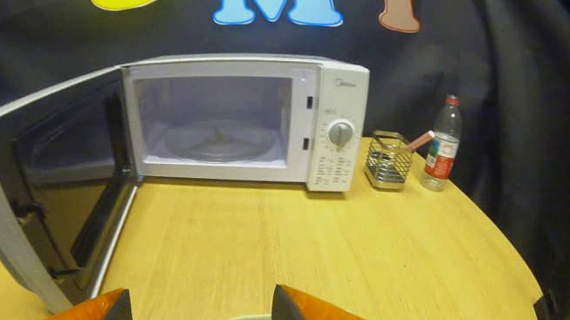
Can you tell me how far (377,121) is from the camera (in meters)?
0.830

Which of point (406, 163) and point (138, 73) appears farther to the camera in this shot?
point (406, 163)

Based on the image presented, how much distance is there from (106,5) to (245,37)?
0.441m

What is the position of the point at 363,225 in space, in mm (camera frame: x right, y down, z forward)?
(126, 110, 422)

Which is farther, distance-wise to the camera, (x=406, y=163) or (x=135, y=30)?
(x=135, y=30)

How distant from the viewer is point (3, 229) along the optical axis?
117mm

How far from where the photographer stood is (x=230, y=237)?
1.187 feet

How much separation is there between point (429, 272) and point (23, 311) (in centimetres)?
51.9

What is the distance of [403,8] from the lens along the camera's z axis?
26.95 inches

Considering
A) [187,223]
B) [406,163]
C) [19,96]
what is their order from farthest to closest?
1. [19,96]
2. [406,163]
3. [187,223]

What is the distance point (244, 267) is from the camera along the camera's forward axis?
315mm

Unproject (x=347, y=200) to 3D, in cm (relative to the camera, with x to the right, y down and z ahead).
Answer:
(11.1, 7.8, 48.5)

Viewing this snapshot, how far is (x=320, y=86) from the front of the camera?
0.409m

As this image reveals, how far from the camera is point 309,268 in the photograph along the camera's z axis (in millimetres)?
329

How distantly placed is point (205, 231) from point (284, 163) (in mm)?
201

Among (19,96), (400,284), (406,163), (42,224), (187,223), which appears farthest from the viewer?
(19,96)

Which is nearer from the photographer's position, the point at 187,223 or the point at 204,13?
the point at 187,223

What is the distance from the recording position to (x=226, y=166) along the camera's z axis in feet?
1.586

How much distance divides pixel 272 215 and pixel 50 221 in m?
0.308

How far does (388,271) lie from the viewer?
330mm

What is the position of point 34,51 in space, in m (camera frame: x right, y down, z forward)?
(-0.771, -0.449, 0.604)

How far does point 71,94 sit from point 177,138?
0.316 meters

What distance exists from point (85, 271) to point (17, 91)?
0.929 metres
